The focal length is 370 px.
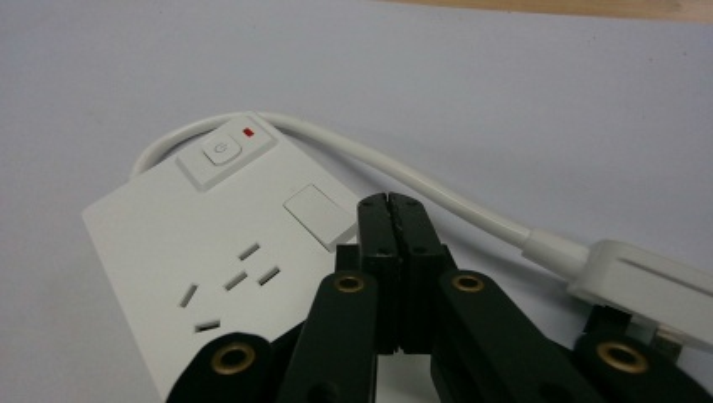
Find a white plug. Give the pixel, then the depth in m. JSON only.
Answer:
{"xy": [648, 281], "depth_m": 0.091}

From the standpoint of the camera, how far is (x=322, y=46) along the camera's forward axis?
0.250 metres

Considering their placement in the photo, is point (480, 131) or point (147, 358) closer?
point (147, 358)

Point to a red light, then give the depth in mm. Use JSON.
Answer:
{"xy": [249, 131], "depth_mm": 160}

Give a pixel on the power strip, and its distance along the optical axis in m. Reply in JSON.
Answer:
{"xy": [202, 252], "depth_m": 0.126}

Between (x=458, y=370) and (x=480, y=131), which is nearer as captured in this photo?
(x=458, y=370)

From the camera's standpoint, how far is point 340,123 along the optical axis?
0.197 m

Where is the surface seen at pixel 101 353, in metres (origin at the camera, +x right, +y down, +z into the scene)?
(-0.094, 0.056, 0.135)

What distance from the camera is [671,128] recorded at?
0.165m

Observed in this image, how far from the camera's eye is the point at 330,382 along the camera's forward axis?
0.050 metres

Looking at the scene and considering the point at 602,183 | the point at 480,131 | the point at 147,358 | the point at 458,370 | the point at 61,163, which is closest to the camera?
the point at 458,370

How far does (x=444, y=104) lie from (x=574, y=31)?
0.104m

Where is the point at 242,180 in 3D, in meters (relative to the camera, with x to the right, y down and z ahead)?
(-0.045, -0.009, 0.145)

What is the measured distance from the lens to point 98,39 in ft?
1.006

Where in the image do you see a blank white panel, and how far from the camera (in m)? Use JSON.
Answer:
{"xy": [320, 215], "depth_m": 0.128}

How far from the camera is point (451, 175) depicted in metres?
0.165

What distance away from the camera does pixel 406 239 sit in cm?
8.4

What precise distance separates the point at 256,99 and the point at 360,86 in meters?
0.064

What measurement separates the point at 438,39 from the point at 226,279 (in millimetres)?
200

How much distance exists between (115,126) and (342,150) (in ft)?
0.509

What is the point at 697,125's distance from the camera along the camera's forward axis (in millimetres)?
163
